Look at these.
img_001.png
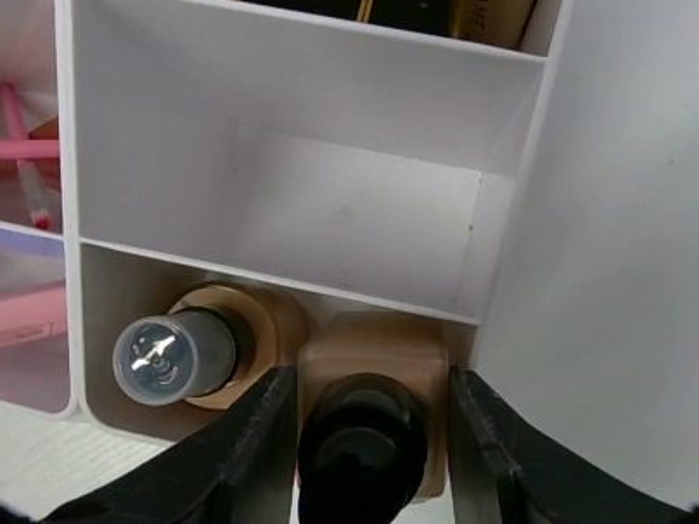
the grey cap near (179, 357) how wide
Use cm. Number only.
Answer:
1.8
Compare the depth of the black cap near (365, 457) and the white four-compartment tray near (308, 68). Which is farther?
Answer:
white four-compartment tray
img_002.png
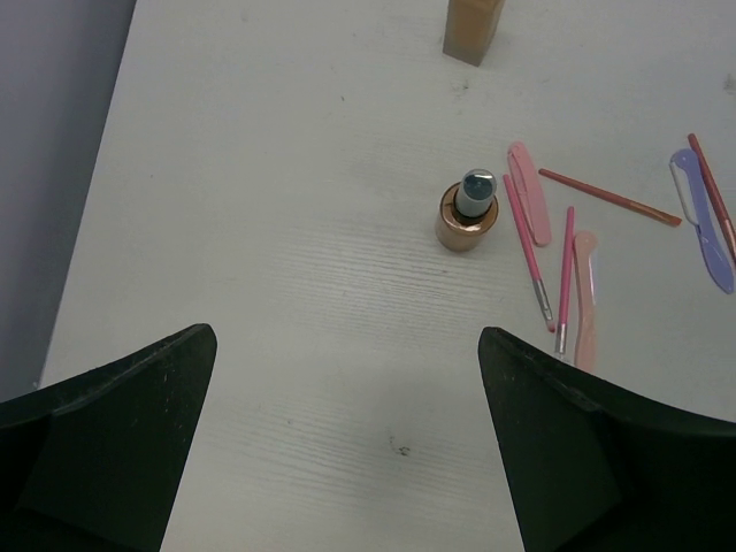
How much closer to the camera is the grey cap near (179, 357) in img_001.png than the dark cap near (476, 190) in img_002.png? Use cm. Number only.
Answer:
9.4
